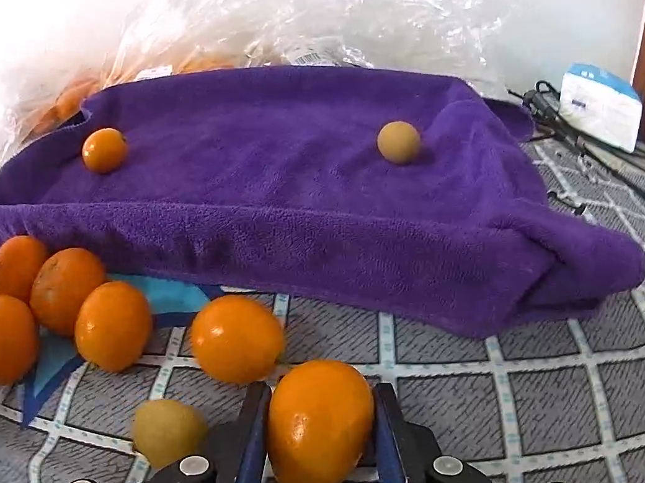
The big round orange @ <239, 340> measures 3.2 cm across.
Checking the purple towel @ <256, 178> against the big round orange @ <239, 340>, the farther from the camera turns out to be the purple towel.
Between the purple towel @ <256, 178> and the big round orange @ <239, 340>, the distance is 12.2 cm.
